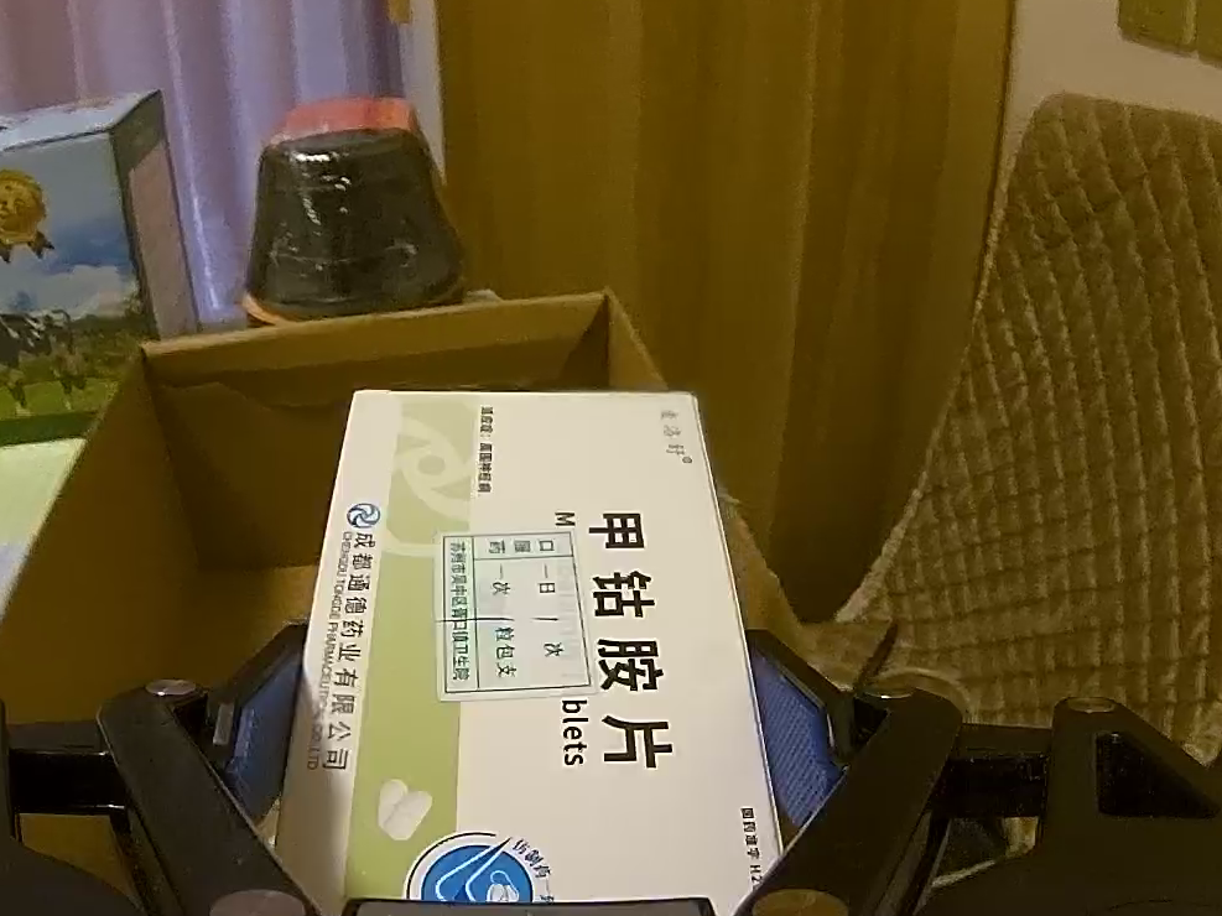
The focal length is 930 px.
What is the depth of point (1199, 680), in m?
0.446
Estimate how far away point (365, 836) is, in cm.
10.1
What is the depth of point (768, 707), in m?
0.114
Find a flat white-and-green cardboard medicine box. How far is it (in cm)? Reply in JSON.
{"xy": [531, 634], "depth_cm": 12.4}
